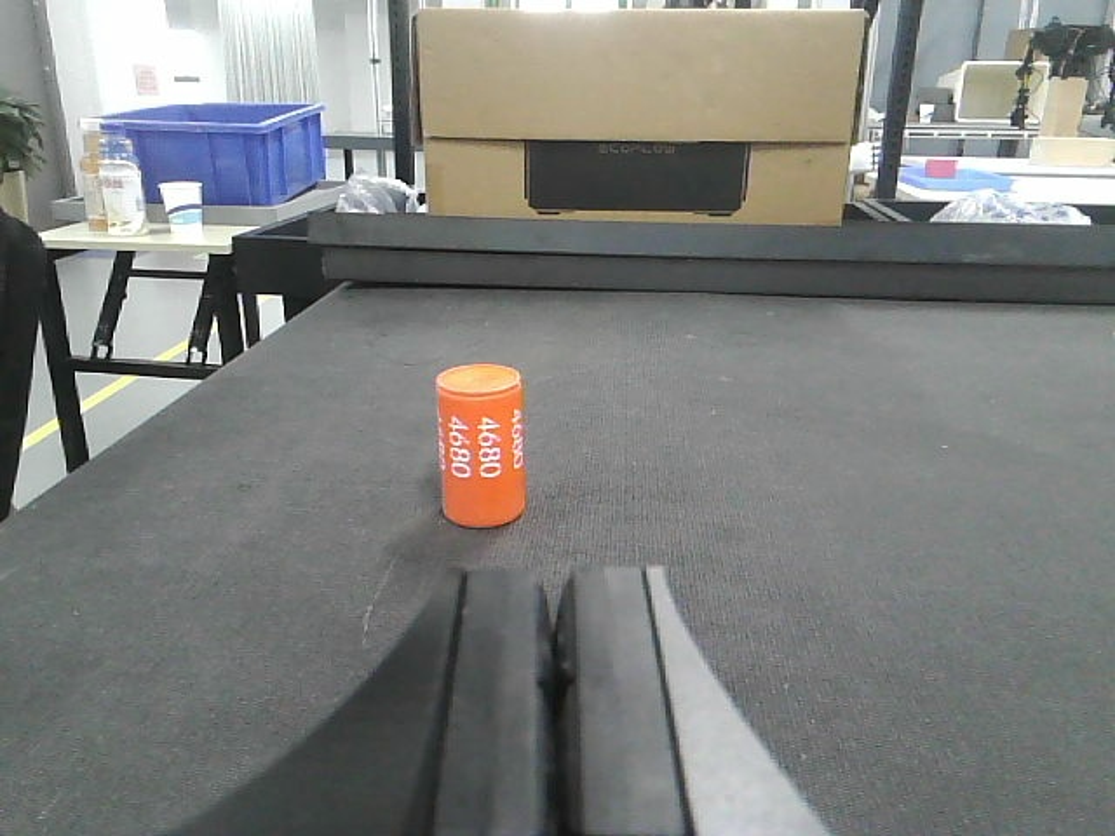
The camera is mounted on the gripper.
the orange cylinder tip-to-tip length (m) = 0.1
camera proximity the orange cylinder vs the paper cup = orange cylinder
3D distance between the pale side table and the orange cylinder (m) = 1.2
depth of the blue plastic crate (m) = 1.6
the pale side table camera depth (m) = 1.4
